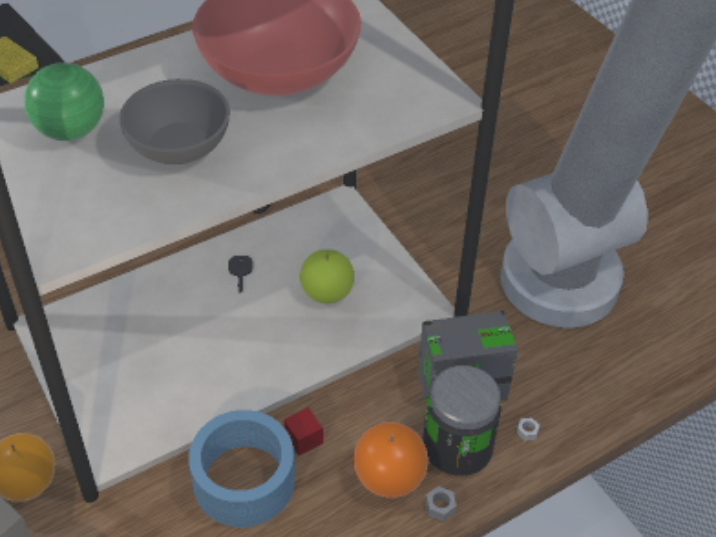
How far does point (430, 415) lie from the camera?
102.7 centimetres

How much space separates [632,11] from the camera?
0.881m

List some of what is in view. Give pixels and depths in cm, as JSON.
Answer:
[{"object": "bowl", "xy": [174, 121], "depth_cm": 93.5}, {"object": "jar", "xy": [461, 421], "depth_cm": 100.0}, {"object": "block", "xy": [304, 431], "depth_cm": 106.6}]

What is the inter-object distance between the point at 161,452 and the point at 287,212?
34.5cm

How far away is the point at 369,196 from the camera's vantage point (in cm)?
131.9

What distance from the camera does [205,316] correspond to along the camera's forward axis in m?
1.178

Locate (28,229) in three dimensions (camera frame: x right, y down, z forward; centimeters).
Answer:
(-26.4, -3.1, 85.5)

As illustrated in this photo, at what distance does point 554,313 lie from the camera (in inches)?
46.20

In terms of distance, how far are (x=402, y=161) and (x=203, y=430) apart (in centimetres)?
47.6

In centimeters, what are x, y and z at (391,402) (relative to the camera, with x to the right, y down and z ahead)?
(3.4, 13.7, 112.5)

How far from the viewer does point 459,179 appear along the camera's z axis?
134.1 centimetres

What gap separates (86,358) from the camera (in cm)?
113.8

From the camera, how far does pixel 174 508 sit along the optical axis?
40.95 inches
